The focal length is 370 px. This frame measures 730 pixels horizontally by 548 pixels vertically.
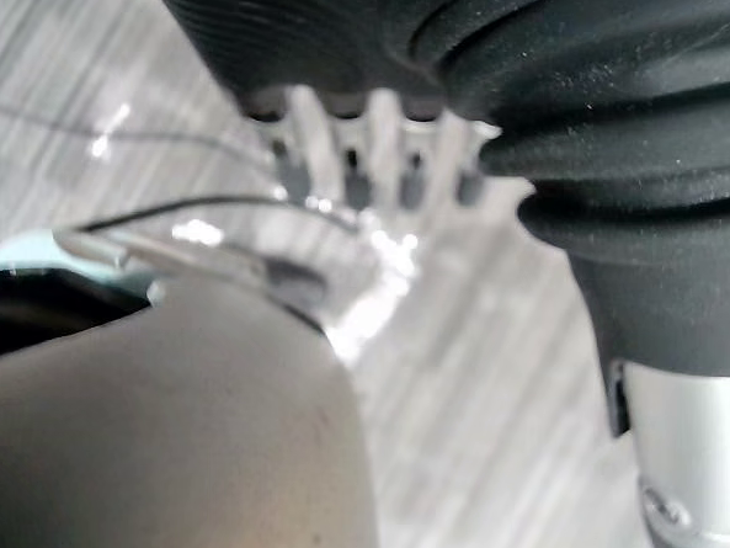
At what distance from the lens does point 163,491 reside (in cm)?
7.5

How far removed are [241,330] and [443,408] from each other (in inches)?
21.94

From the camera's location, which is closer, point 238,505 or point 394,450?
point 238,505

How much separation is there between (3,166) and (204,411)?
68.1cm

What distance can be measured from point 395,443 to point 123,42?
2.434 feet

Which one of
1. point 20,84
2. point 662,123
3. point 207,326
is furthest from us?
point 20,84

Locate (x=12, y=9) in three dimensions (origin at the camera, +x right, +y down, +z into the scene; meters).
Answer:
(-0.503, -0.378, 0.535)

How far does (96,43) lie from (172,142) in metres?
0.17

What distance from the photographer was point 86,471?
0.231 feet

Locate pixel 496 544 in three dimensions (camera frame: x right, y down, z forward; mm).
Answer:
(236, 484, 660)

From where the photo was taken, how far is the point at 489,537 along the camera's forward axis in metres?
0.66

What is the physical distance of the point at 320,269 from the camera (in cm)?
58.2

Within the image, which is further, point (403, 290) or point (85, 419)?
point (403, 290)

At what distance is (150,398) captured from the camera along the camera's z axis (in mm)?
68

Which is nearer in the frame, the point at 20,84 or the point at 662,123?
the point at 662,123

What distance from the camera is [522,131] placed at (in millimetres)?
65

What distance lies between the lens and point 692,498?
0.264 feet

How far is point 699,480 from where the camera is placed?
7.2cm

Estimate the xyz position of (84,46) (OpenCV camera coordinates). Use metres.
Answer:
(-0.405, -0.329, 0.549)

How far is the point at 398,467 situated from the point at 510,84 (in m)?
0.67

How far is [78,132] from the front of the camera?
552 millimetres

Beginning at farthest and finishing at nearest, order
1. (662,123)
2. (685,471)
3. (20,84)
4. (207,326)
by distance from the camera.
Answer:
1. (20,84)
2. (207,326)
3. (685,471)
4. (662,123)

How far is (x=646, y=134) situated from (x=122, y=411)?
109 millimetres
